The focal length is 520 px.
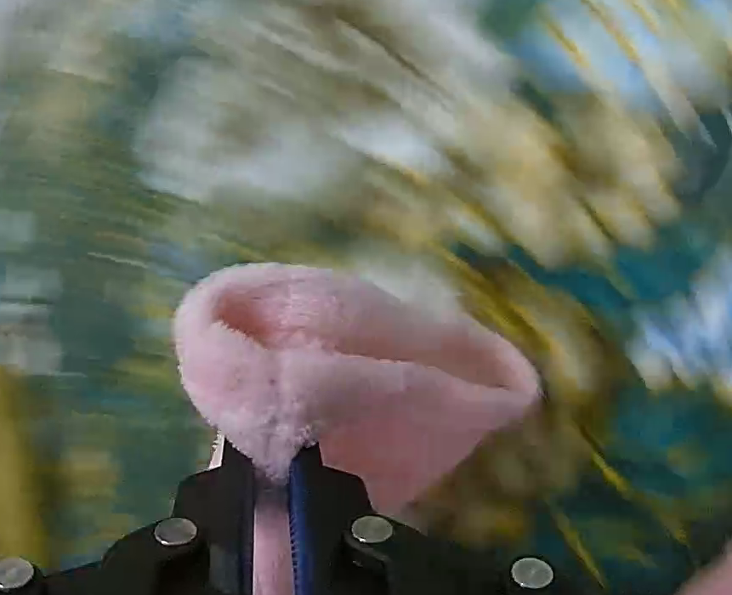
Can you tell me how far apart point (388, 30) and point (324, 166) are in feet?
0.325

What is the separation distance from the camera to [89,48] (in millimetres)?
534

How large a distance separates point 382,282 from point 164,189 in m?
0.213

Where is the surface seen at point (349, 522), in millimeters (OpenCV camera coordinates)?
(-2, 39, 85)

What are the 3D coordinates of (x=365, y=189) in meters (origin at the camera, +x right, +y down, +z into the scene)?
(0.000, -0.060, 0.289)

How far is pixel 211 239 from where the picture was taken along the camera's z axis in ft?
1.124

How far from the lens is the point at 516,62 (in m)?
0.253

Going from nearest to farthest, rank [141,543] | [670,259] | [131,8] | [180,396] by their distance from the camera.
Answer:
[141,543], [670,259], [180,396], [131,8]

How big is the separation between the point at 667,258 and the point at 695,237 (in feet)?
0.054

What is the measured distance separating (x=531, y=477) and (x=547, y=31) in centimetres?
22.2

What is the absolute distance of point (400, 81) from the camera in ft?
0.952

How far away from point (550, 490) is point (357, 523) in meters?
0.157

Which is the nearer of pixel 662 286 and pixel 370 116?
pixel 662 286

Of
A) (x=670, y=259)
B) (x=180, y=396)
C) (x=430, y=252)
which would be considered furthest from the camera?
(x=180, y=396)

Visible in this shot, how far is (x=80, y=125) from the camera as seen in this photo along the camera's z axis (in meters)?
0.492

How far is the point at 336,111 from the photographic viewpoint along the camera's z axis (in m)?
0.311

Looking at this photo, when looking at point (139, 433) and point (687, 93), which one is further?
point (139, 433)

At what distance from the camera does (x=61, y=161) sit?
496mm

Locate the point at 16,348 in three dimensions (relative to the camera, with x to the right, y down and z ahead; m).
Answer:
(-0.370, 0.057, 0.469)

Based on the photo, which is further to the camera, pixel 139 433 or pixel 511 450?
pixel 139 433

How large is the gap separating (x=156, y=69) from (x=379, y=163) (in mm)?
285

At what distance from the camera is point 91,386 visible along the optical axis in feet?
1.253

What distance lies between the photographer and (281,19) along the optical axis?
356 mm
